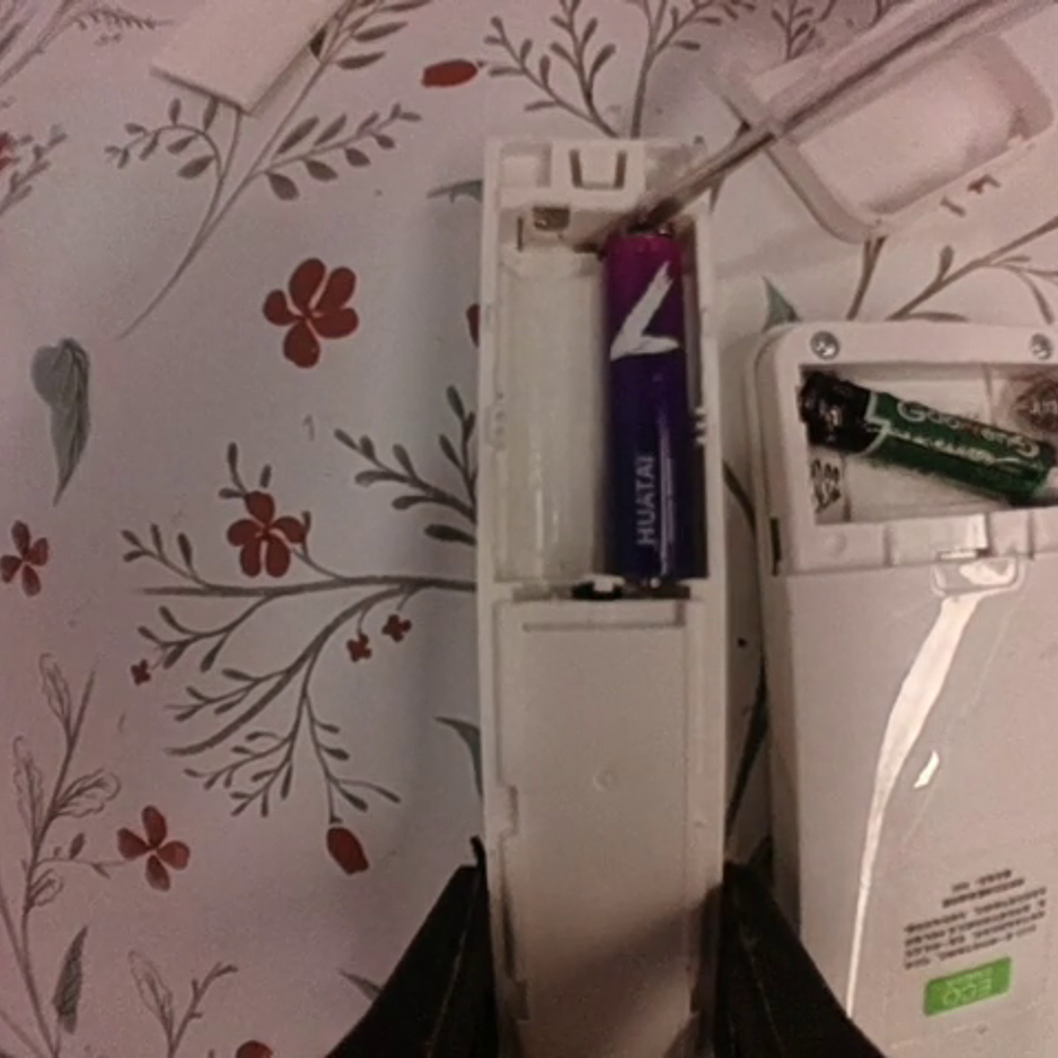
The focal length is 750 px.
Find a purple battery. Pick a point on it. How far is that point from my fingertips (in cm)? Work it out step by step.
Where the fingertips would meet: at (606, 899), depth ~ 9.4 cm
Purple battery: at (651, 474), depth ~ 8.6 cm
Forward = object depth - fingertip depth = 8.6 - 9.4 = -0.8 cm
Right of the fingertips ~ 0.5 cm
Down from the fingertips ~ -5.7 cm
Distance = sqrt(forward**2 + right**2 + down**2) = sqrt((-0.8)**2 + 0.5**2 + (-5.7)**2) = 5.8 cm
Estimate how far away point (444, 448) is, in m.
0.11
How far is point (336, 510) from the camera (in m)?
0.11
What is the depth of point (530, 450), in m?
0.09
